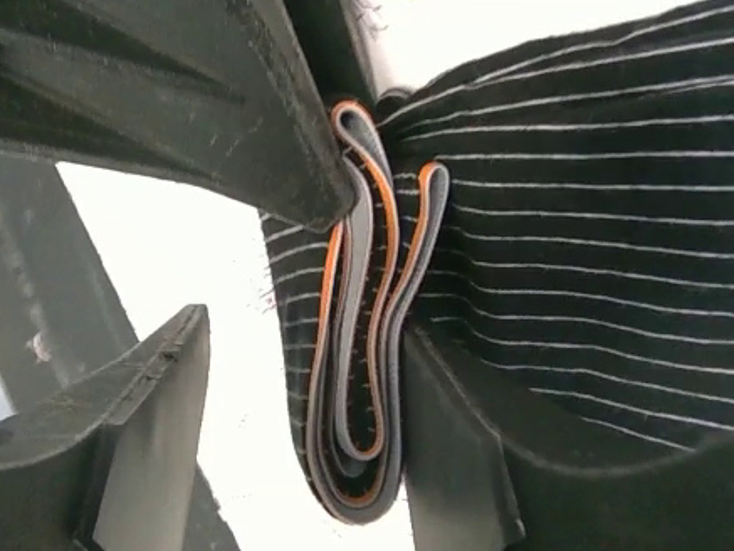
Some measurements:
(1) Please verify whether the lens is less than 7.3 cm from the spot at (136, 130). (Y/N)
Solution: N
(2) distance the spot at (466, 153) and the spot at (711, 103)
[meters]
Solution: 0.042 m
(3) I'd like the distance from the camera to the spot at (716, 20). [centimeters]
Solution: 10.8 cm
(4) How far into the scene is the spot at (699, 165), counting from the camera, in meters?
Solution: 0.111 m
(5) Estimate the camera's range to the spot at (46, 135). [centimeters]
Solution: 10.5 cm
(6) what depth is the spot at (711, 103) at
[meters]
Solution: 0.109 m
